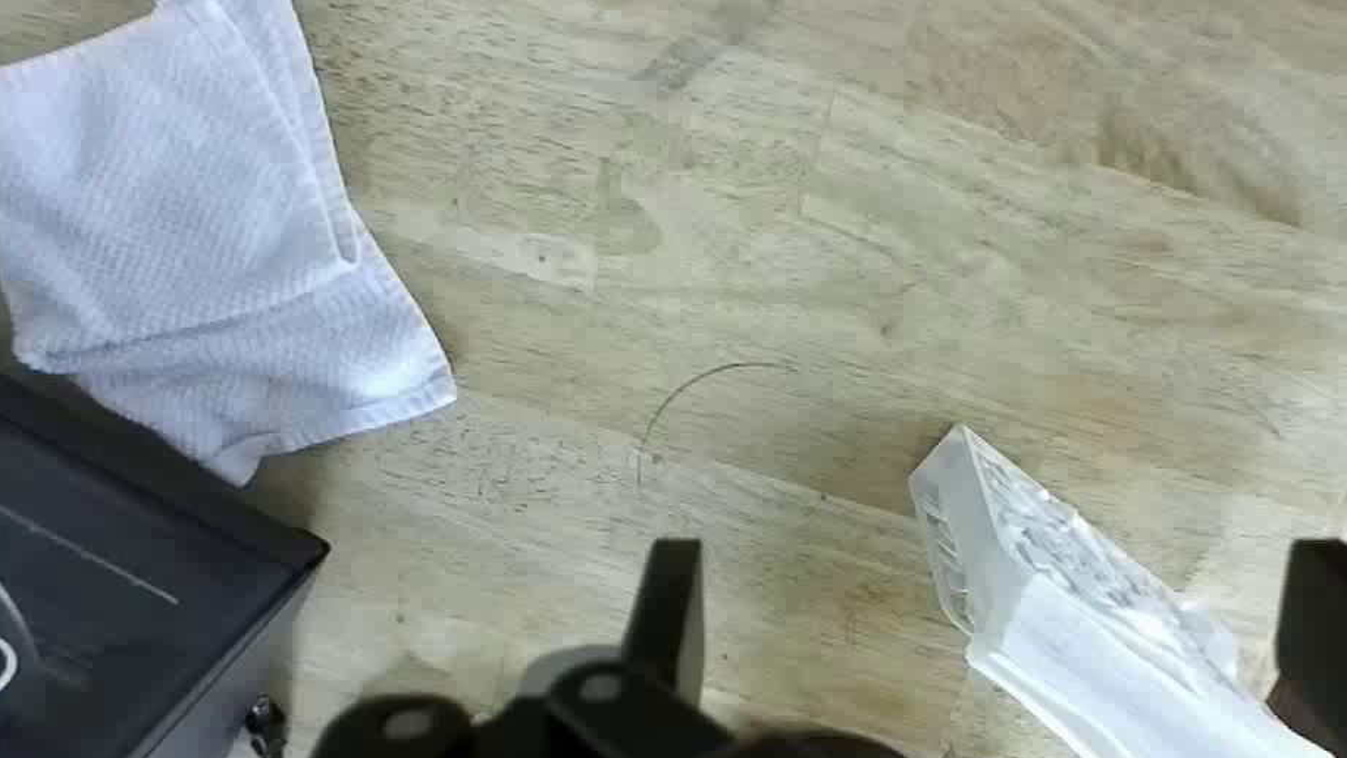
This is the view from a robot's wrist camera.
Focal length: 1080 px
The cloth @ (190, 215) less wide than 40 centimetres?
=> yes
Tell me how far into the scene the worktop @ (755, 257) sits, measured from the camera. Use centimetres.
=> Roughly 51.4 centimetres.
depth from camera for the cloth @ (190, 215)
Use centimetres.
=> I'd estimate 48.9 centimetres.
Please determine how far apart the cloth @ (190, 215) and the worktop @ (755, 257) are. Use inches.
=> About 10.1 inches apart.
